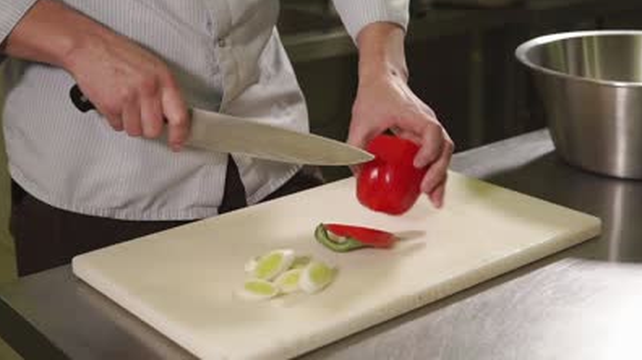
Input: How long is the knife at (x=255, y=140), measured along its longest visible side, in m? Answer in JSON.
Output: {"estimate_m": 0.34}
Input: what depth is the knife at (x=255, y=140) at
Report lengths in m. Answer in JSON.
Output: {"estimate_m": 1.76}
